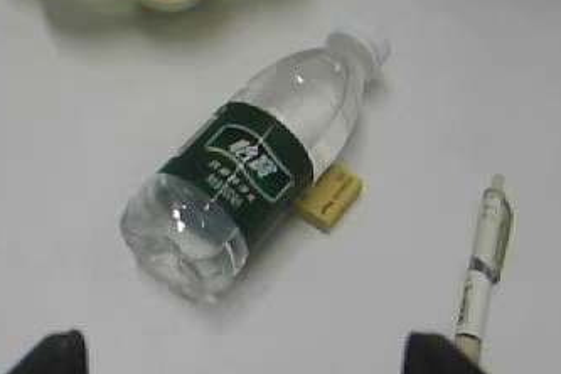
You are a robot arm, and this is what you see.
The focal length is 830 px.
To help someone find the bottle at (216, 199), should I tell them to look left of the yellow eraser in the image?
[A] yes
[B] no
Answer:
[A] yes
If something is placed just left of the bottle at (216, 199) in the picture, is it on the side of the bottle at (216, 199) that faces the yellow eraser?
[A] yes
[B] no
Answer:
[B] no
